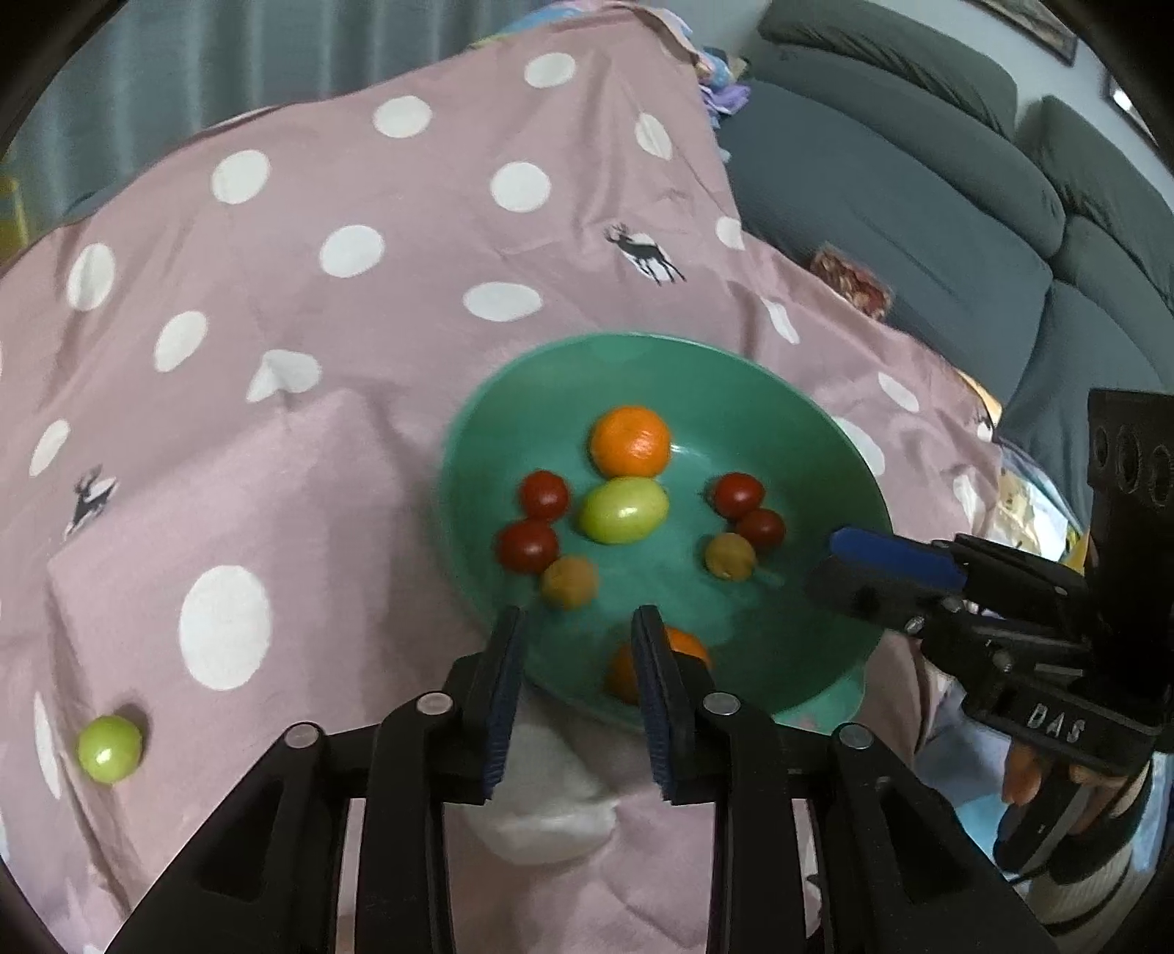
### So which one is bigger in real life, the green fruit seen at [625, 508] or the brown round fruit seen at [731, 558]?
The green fruit

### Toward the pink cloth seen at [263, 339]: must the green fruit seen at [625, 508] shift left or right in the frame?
Left

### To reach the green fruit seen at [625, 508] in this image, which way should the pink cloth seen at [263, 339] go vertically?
Down

